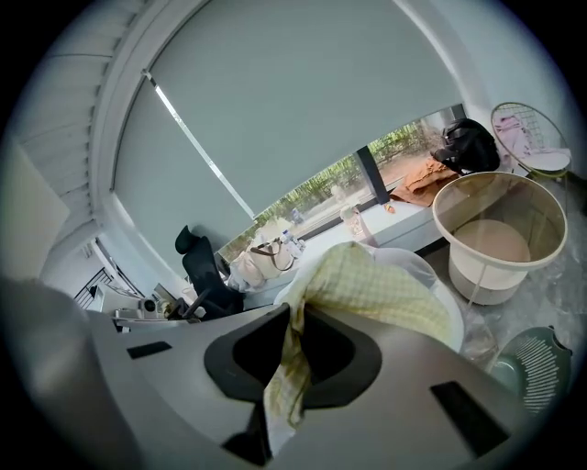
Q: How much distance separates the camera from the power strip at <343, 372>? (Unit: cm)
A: No power strip in view, so I can't say.
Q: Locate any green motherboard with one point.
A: I can't find the green motherboard in this picture.
